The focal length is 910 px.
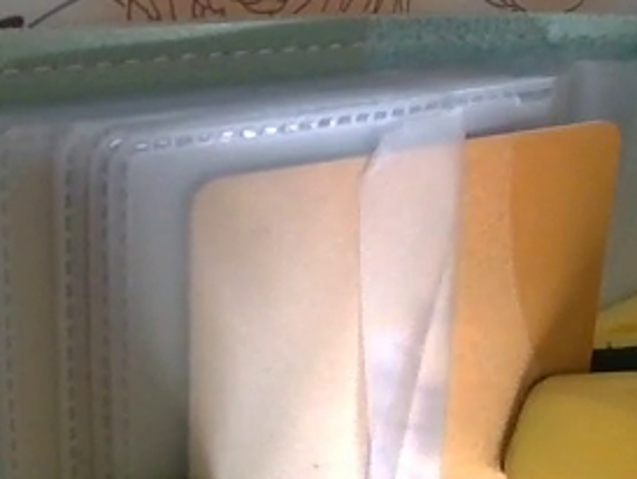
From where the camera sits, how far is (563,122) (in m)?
0.108

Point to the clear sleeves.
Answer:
(61, 317)

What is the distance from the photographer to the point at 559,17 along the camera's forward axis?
0.386 ft

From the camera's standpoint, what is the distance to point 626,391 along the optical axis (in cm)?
10.8

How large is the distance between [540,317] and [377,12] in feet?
0.132

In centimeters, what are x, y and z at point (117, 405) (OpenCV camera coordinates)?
(-1.9, 1.5, 8.2)

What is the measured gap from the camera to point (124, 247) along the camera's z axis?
7.7 centimetres

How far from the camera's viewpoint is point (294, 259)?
8.8 centimetres

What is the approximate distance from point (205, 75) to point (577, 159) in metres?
0.043

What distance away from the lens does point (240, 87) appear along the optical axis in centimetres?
9.0

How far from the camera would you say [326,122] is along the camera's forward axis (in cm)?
8.5

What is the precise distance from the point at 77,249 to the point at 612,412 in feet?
0.202

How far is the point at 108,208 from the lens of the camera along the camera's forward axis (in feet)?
0.247

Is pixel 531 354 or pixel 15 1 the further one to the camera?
pixel 531 354

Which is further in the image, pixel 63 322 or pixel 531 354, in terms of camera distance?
pixel 531 354

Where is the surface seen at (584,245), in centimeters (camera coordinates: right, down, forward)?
(3.0, 0.1, 11.0)

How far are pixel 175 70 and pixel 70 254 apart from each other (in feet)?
0.071
